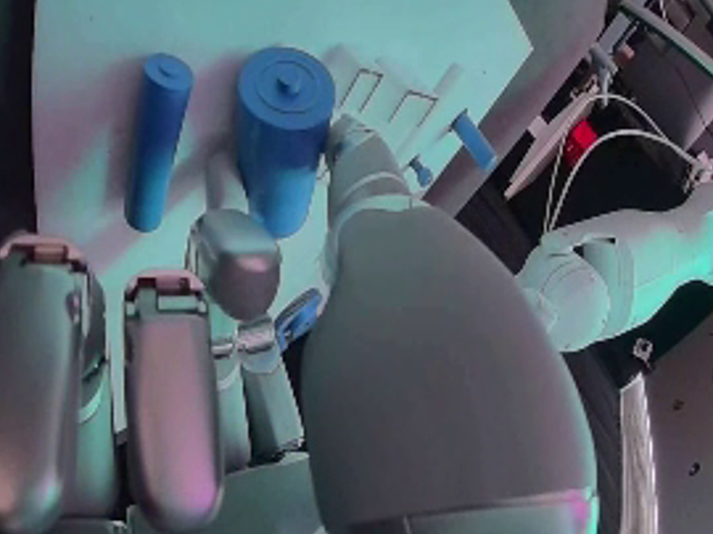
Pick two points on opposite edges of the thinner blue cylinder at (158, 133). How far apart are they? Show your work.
True size ≈ 5.0 cm
Edge pixels: (143, 232), (170, 57)
Size in the image = √((170 - 143)² + (232 - 57)²) = 177 px
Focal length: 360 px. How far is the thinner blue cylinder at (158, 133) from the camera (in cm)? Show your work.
Distance = focal length · true size / size in the image = 360 · 5.0 / 177 = 10.2 cm
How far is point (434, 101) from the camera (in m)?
0.180
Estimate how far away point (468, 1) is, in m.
0.168
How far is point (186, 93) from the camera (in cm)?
9.1
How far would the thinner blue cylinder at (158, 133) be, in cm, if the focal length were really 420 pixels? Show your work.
Distance = focal length · true size / size in the image = 420 · 5.0 / 177 = 11.9 cm
